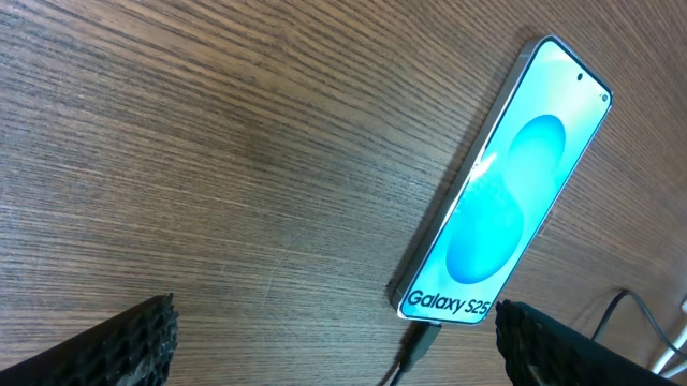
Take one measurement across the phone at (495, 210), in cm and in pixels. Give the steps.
Physical span ≈ 14.5 cm
Opposite edges: (436, 321), (577, 58)
Apparent span = √((577 − 436)² + (321 − 58)²) = 298 px
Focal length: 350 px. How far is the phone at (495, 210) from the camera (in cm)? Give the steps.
Depth = focal length × physical span / apparent span = 350 × 14.5 / 298 = 17.0 cm
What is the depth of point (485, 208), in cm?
16.9
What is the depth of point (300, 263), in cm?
14.5
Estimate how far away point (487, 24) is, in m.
0.139
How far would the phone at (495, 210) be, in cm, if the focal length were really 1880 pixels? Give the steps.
Depth = focal length × physical span / apparent span = 1880 × 14.5 / 298 = 91.5 cm
